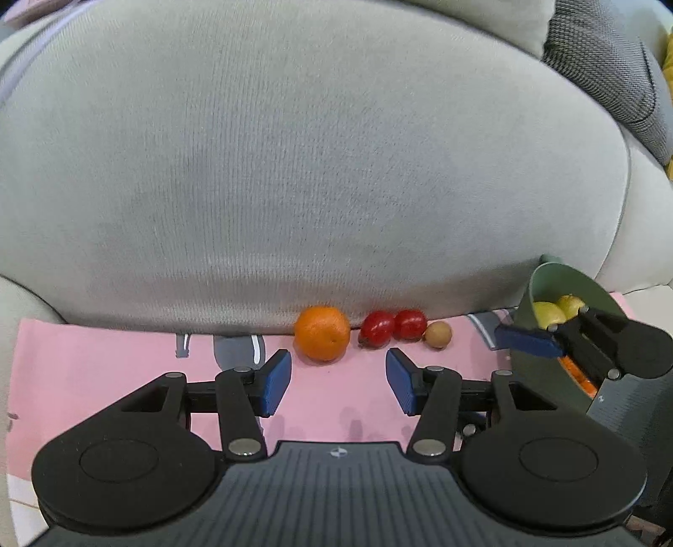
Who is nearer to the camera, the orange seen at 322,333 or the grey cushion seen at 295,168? The grey cushion
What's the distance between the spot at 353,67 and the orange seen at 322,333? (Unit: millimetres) 198 mm
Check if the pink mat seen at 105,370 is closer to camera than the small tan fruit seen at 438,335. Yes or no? Yes
